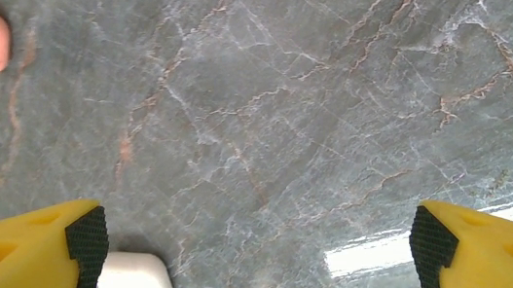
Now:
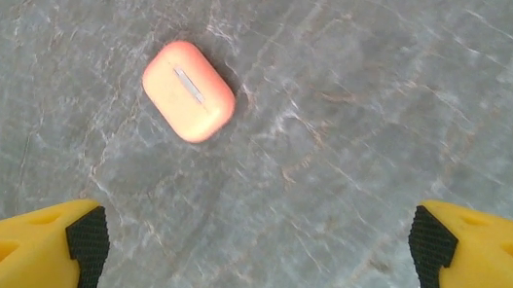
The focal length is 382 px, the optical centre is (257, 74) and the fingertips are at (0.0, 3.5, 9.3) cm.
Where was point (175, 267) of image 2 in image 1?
[265, 199]
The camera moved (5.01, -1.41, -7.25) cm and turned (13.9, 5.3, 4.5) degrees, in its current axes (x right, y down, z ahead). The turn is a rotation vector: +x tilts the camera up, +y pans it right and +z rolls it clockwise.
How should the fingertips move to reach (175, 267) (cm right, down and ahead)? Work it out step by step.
Same point in image 1: (265, 199)
Lens distortion: small
Corrected for the turn = (265, 199) rotated by (-13.9, -5.3, -4.5) degrees = (243, 313)
Disparity in x = 243 - 175 = 68 px
Pixels from centre = 243 - 257 = -14 px
Depth = (focal length * move right - pixels from centre * move ahead) / disparity = (382 * 5.01 - (-14) * (-7.25)) / 68 = (1913.82 - 101.5) / 68 = 1812.32 / 68 = 26.7 cm
Right of the camera = (x - centre x) * depth / focal length = (175 - 257) * 26.7 / 382 = -5.7 cm
Down from the camera = (y - centre y) * depth / focal length = (267 - 74) * 26.7 / 382 = 13.5 cm
Offset = (right, down, depth) - fingertips = (-5.7, 13.5, 26.7) - (0.0, 3.5, 9.3) = (-5.7, 10.0, 17.4) cm
Between the fingers? no
